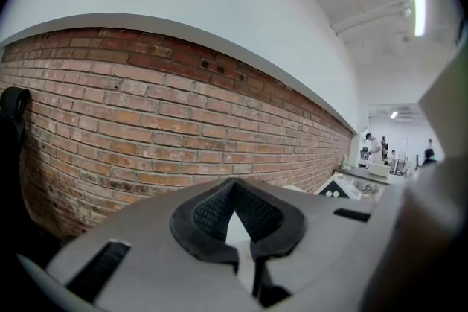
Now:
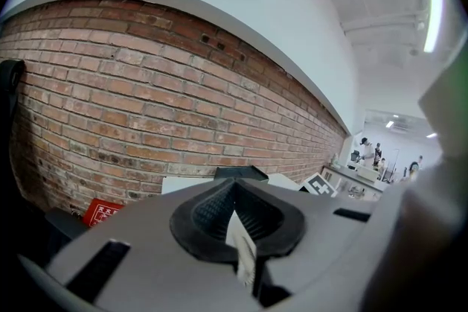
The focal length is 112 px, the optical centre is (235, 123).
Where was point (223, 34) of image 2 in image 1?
[221, 57]
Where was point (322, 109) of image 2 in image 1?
[325, 114]
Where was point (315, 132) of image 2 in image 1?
[321, 137]
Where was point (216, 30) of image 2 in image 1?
[214, 54]
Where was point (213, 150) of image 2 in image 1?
[222, 170]
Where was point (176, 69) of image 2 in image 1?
[180, 96]
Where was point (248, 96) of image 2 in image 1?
[252, 114]
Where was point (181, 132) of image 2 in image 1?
[191, 157]
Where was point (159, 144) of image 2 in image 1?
[170, 170]
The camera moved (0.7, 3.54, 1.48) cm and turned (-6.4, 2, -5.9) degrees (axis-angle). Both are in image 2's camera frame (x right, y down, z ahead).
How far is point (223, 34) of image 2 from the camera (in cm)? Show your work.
In image 1: (221, 57)
Lens distortion: too large to triangulate
Depth ≈ 44.5 cm
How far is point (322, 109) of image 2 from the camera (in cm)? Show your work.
In image 1: (325, 114)
Lens distortion: too large to triangulate
Depth ≈ 102.5 cm
